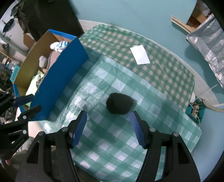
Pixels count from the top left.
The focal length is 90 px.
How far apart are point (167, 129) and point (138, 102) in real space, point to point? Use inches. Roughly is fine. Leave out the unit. 6
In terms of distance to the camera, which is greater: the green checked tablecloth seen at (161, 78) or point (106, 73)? green checked tablecloth seen at (161, 78)
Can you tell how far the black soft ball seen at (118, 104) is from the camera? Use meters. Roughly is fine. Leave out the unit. 0.21
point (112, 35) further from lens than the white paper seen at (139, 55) Yes.
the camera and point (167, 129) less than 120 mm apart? No.
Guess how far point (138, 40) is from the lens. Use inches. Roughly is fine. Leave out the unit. 25
